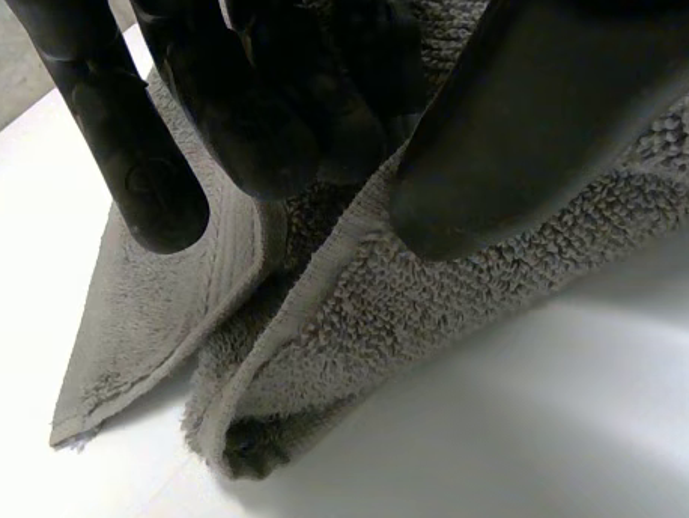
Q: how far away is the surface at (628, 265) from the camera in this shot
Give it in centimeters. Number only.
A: 17
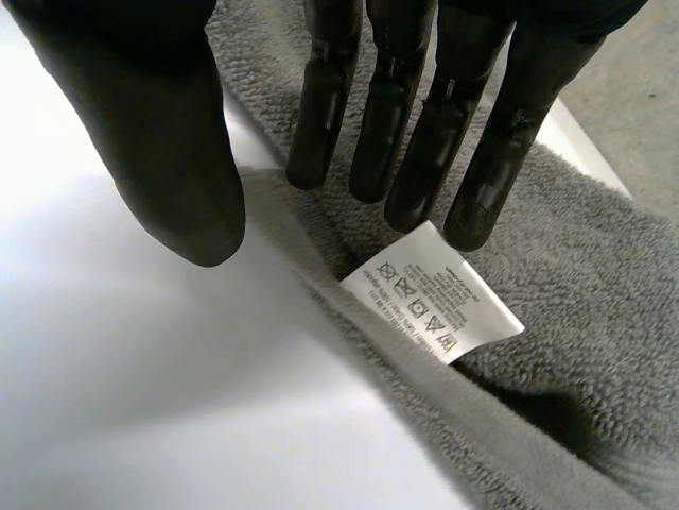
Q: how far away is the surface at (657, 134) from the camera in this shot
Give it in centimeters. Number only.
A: 62
